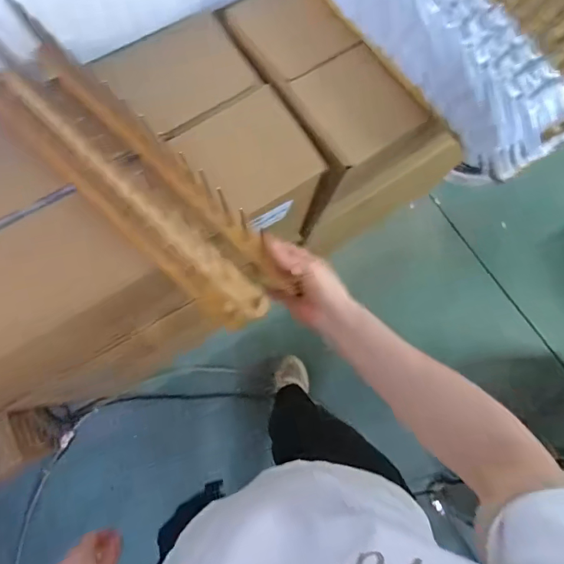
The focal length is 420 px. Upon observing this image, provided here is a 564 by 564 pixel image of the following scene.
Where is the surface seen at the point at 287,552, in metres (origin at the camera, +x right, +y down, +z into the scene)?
(0.002, 0.200, 0.340)

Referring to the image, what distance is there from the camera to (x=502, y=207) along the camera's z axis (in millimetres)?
1409

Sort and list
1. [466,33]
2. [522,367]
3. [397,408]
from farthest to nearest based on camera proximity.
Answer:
[522,367]
[466,33]
[397,408]

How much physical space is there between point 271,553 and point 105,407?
107.5 centimetres

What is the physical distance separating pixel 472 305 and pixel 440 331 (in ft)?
0.527

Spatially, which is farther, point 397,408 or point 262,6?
point 262,6

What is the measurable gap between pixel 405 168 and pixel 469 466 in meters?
0.656

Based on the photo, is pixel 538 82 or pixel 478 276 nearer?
pixel 538 82

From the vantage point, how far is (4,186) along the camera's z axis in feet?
2.226

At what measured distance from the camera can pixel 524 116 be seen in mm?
481

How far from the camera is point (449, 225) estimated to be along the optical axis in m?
1.485

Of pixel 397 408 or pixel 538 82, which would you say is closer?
pixel 397 408

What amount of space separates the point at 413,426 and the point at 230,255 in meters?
0.277

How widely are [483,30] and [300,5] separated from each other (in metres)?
0.258

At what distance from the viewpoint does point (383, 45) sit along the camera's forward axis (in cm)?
54.7

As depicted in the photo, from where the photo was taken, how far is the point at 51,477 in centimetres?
118.3

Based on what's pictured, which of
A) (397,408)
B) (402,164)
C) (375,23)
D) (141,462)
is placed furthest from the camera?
(141,462)

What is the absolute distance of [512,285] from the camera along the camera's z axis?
1.505m

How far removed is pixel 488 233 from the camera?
4.763 feet

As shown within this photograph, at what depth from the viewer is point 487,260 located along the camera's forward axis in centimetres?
146.9

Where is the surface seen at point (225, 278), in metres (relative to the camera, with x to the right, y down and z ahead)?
(-0.072, -0.008, 0.524)

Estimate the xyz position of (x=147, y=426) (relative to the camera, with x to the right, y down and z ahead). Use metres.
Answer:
(-0.411, 0.428, 1.303)

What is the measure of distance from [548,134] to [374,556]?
47.8cm
